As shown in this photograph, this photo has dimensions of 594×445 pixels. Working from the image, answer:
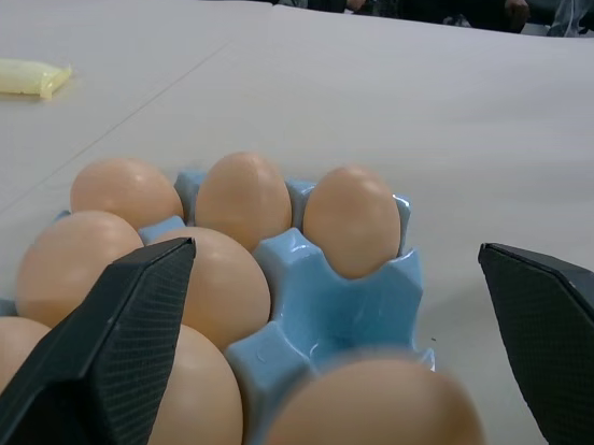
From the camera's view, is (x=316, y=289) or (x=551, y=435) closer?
(x=551, y=435)

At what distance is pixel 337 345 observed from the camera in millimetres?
155

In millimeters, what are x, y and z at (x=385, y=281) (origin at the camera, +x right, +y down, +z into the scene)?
(32, 21, 152)

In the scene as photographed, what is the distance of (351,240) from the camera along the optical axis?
6.51 inches

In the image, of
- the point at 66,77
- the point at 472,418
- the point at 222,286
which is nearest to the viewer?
the point at 472,418

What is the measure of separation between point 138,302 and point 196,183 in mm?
122

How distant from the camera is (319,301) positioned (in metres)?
0.154

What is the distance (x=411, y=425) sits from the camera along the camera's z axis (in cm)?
8.0

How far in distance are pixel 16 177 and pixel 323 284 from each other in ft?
0.712

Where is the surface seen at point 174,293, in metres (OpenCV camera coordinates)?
(-0.025, 0.015, 0.090)

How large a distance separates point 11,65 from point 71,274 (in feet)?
1.038

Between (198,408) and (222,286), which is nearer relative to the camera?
(198,408)

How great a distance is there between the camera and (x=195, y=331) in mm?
121

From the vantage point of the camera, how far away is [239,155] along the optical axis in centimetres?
18.2

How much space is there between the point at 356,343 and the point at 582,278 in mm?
95

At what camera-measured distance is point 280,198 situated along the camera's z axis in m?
0.177

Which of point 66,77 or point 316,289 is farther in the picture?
point 66,77

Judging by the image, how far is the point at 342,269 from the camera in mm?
162

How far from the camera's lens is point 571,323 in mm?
66

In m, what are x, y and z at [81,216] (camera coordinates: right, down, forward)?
(-0.074, -0.002, 0.147)

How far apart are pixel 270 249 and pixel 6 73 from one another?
32.7 cm

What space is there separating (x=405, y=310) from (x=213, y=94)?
0.934ft

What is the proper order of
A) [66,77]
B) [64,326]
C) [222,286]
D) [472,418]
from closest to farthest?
[64,326] → [472,418] → [222,286] → [66,77]
